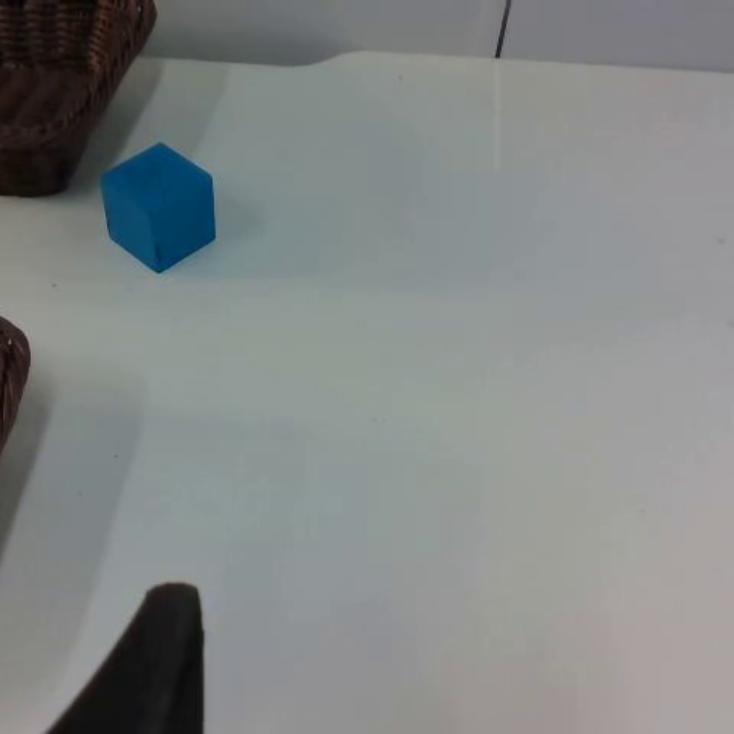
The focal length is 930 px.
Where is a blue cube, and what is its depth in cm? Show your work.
Location: (159, 205)
Edges: (130, 157), (189, 254)
Size in pixels = sqrt((189 - 130)**2 + (254 - 157)**2) = 114 px
True size ~ 6.7 cm
Distance = focal length * true size / size in pixels = 930 * 6.7 / 114 = 54.7 cm
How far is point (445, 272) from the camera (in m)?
0.569
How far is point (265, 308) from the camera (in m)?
0.552
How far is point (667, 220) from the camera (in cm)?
59.7
